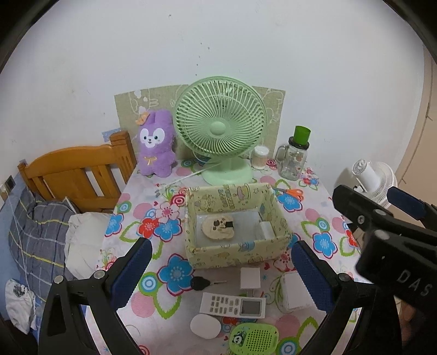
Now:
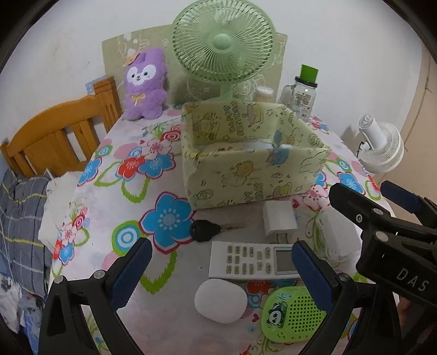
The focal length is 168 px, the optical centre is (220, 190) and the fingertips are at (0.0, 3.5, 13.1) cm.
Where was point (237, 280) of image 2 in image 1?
[216, 316]
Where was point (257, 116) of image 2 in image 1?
[245, 194]
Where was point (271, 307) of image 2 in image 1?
[236, 333]
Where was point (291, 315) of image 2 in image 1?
[248, 340]
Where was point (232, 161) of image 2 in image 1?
[215, 252]
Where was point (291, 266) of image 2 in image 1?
[252, 311]
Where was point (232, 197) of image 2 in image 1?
[219, 264]
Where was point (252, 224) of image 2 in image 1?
[232, 280]
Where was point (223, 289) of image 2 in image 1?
[207, 320]
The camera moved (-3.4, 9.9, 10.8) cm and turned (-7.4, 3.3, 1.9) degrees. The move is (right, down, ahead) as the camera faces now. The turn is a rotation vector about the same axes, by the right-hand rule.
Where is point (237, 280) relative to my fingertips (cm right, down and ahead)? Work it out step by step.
In image 1: (216, 316)
Lens distortion: large, but it mostly cancels out here
With the camera's turn undone = (216, 316) rotated by (7.4, -3.3, -1.9) degrees = (211, 285)
Parallax in x = 211 - 237 = -26 px
Pixels from centre = 211 - 220 = -9 px
Depth = (focal length · move right - pixels from centre · move ahead) / parallax = (168 · (-3.4) - (-9) · 10.8) / (-26) = (-571.2 - (-97.2)) / (-26) = -474 / (-26) = 18.2 cm
Right of the camera ≈ 2.0 cm
Down from the camera ≈ 10.9 cm
From the fingertips = (right, down, depth) - fingertips = (2.0, 10.9, 18.2) - (0.0, 3.5, 13.1) = (2.0, 7.4, 5.1) cm
Is that point where the fingertips would close? no
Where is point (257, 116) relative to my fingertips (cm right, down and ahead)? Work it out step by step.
In image 1: (245, 194)
Lens distortion: too large to triangulate
Depth by eye ≈ 29.7 cm
Right of the camera ≈ 7.1 cm
Down from the camera ≈ -14.4 cm
From the fingertips = (right, down, depth) - fingertips = (7.1, -14.4, 29.7) - (0.0, 3.5, 13.1) = (7.1, -17.9, 16.6) cm
Is that point where the fingertips would close? no
